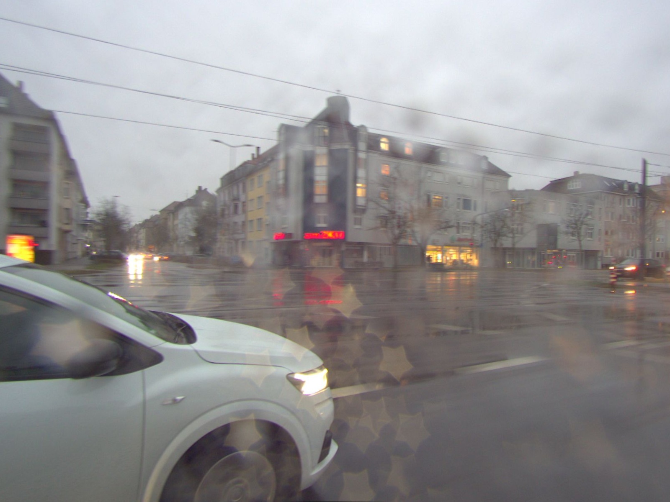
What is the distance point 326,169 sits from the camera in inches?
1864

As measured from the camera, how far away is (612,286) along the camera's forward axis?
67.9 ft

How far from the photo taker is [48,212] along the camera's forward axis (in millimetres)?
41173

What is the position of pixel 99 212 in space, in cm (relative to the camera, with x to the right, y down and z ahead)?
(-2780, -442, 4891)

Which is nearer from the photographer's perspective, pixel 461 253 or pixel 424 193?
pixel 424 193

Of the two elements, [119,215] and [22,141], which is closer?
[22,141]

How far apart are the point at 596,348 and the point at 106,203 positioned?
59662 mm

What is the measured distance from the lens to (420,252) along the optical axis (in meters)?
55.5

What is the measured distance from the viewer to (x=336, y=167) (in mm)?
47200

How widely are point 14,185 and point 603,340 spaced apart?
50140 mm

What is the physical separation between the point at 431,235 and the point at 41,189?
149 feet

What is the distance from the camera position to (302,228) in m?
48.2

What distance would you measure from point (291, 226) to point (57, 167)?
28.4 meters

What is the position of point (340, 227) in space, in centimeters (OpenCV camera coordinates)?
(63, -260, 4711)

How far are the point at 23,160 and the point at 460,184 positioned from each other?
172 feet

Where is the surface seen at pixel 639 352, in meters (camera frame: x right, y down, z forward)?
(4.80, 1.54, 6.46)

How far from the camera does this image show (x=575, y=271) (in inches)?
968

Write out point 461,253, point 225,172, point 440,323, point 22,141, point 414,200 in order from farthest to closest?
point 461,253 → point 414,200 → point 22,141 → point 225,172 → point 440,323

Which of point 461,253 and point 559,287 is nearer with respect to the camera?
point 559,287

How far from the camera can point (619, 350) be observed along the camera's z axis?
6766 mm

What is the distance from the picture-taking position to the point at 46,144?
133ft

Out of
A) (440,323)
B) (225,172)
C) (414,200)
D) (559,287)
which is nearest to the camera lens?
(440,323)

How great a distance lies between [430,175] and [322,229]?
18.5 meters
